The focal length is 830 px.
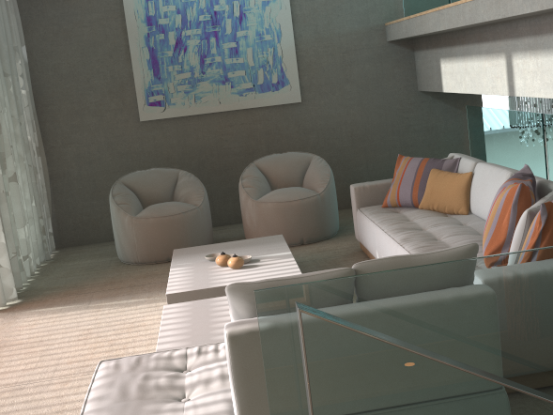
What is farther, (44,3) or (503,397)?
(44,3)

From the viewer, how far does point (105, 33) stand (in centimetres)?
865

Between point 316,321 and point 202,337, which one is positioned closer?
point 316,321

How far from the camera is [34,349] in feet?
18.0

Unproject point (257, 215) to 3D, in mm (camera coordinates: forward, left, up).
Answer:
(7611, 169, -71)

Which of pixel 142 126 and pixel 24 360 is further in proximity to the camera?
pixel 142 126

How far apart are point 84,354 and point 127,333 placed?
1.26 ft

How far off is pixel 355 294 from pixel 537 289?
565mm

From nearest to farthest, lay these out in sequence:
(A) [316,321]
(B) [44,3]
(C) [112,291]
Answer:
(A) [316,321], (C) [112,291], (B) [44,3]

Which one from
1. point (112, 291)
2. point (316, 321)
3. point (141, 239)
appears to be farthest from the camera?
point (141, 239)

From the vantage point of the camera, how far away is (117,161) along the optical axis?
8869 millimetres

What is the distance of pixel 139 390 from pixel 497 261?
1611 mm

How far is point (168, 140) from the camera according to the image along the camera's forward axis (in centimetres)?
888

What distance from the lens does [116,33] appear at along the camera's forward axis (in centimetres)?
867

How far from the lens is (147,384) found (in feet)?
11.3

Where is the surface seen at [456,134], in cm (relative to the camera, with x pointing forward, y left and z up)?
(914, -201, 81)

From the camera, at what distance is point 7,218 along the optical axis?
7.03 metres

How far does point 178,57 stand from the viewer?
28.6 ft

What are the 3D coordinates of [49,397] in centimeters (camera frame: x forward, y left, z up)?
(460, 122, -102)

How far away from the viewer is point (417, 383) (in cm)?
252

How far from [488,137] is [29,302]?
471 centimetres

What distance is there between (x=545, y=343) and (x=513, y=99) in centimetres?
658

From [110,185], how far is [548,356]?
22.7 feet
